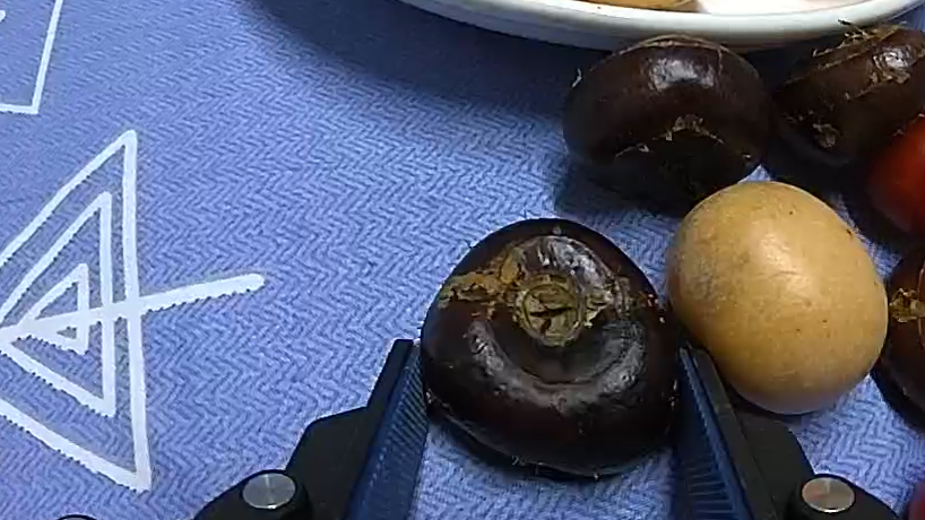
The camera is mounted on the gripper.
Question: To stop the pale yellow round fruit at (777,291) from being pushed sideways into the dark round fruit at (551,341), which side of the pale yellow round fruit at (777,291) should a stopper go on, left or right, as the camera sees it?
Answer: Left

Question: Suppose a light puff of air blows the pale yellow round fruit at (777,291) slightly toward the camera's right. Do the pale yellow round fruit at (777,291) and the dark round fruit at (551,341) end up further apart or closer together?
Answer: Further apart

